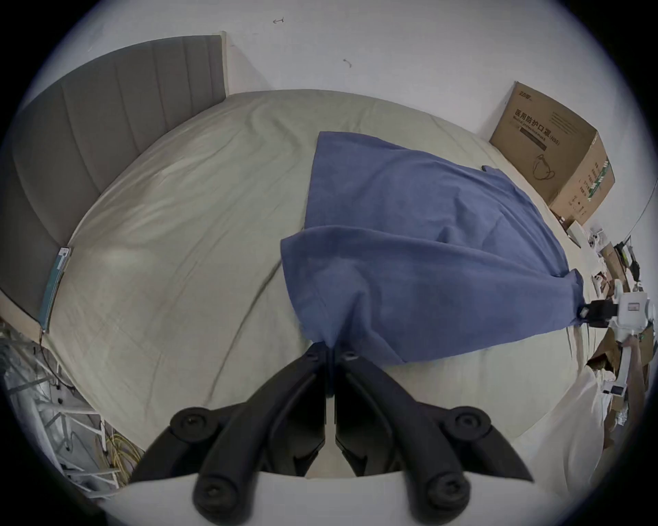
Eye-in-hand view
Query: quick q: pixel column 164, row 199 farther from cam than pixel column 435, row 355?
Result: Yep.
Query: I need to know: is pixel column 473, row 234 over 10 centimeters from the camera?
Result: Yep.
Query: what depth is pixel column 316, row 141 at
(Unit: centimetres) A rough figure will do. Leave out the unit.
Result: 31
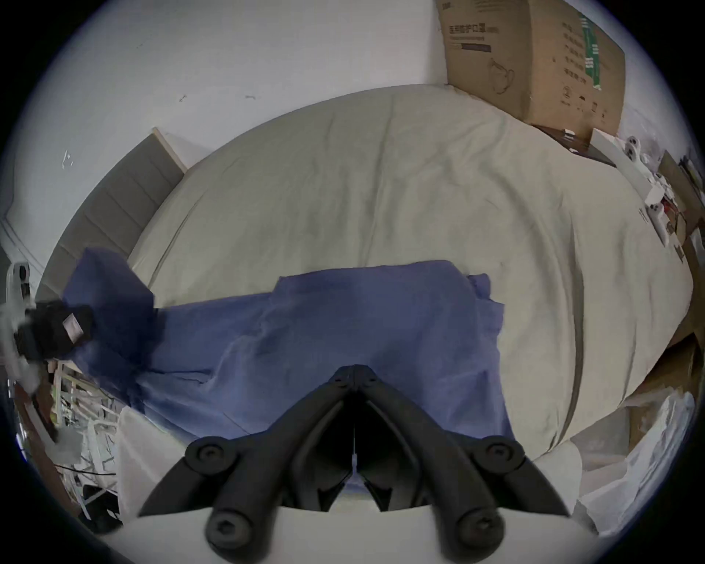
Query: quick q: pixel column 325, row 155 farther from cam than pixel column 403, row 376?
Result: Yep.
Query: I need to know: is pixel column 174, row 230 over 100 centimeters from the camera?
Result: Nope.
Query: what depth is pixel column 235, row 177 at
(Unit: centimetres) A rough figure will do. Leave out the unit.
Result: 43
